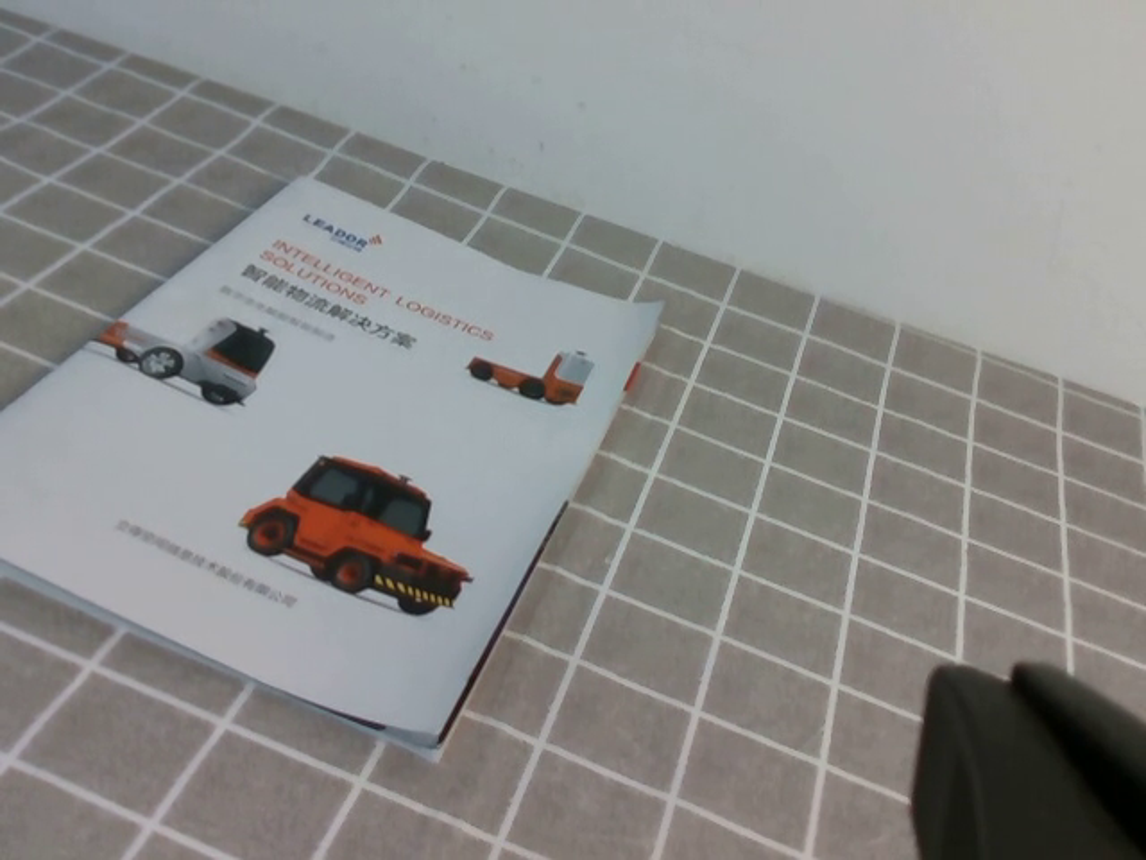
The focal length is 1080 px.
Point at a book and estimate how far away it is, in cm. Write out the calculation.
Position in the image: (308, 466)
Opposite edges: (93, 337), (551, 532)
Span in the image = √((551 − 93)² + (532 − 337)²) = 498 px
Real span ≈ 21.1 cm
Depth = focal length × real span / span in the image = 1080 × 21.1 / 498 = 45.8 cm
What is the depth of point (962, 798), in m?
0.100
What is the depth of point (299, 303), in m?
0.515
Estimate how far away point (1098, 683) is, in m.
0.457
